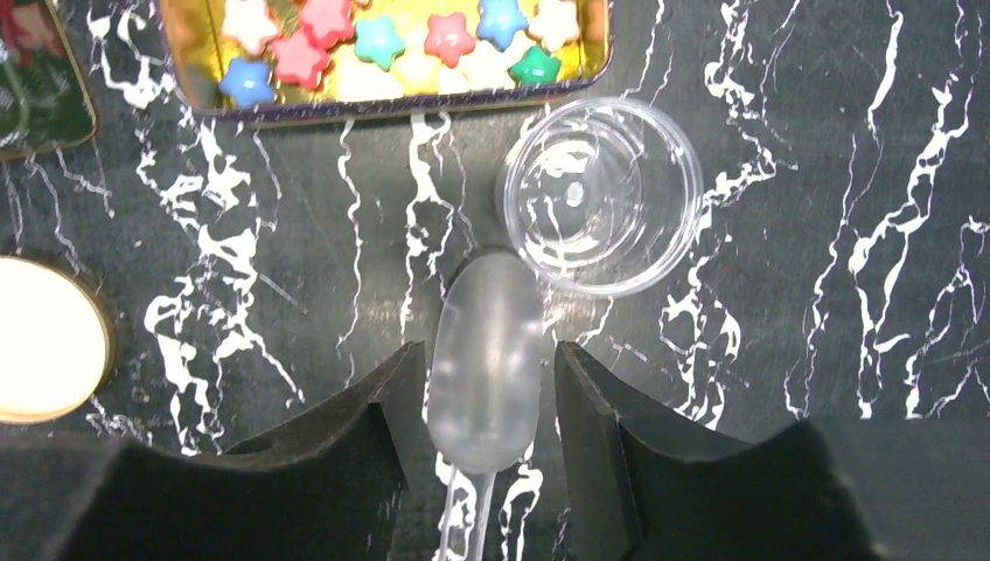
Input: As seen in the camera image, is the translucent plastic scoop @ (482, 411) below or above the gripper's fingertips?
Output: Below.
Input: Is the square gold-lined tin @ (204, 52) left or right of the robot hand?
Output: Left.
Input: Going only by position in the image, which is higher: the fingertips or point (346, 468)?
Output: The fingertips.
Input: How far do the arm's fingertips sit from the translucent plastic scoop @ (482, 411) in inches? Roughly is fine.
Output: ~6 inches.
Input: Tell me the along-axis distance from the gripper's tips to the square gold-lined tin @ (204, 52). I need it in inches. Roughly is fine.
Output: ~5 inches.
